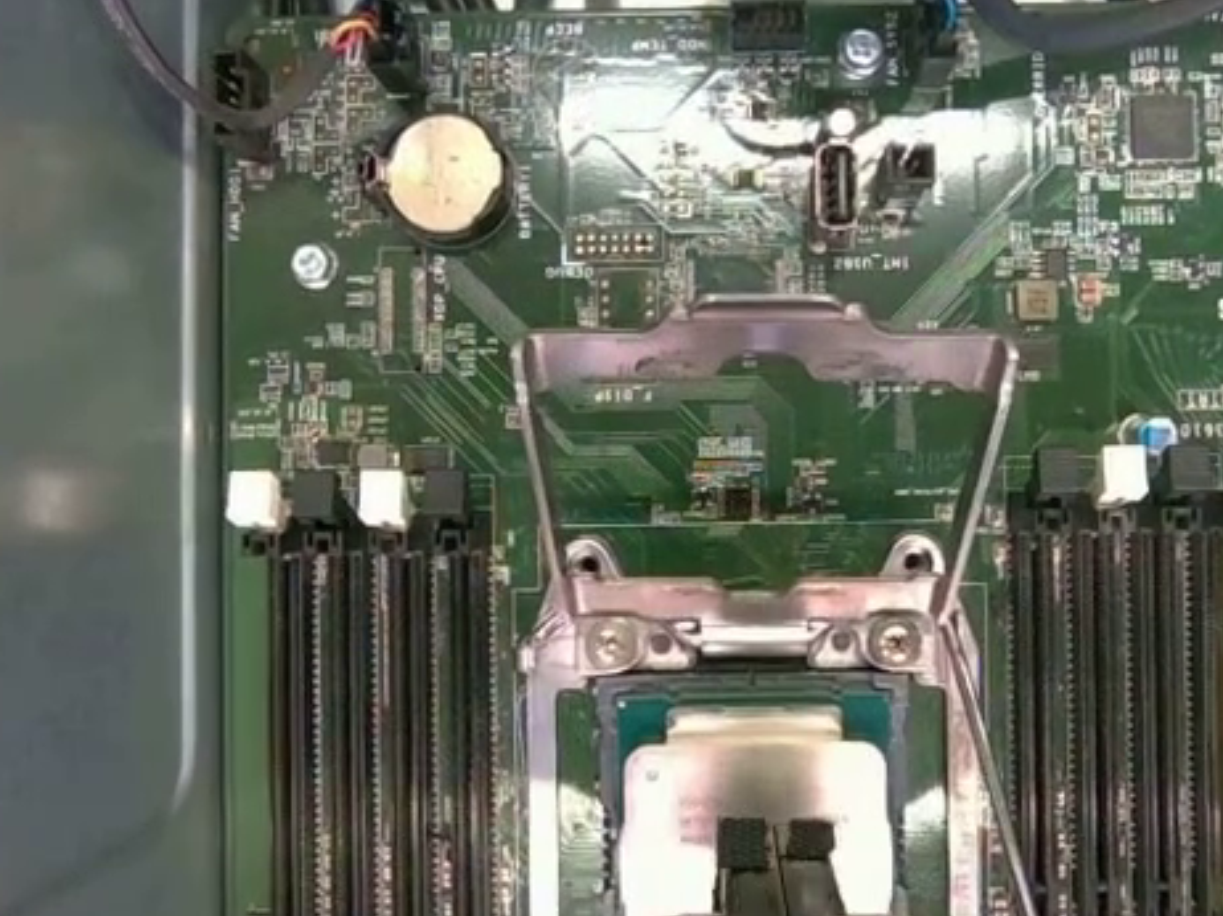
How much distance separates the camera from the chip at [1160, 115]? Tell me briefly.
Relative to the camera, the chip at [1160, 115] sits at a depth of 179 mm.
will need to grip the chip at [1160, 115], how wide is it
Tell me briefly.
The estimated width of the chip at [1160, 115] is 11 mm.
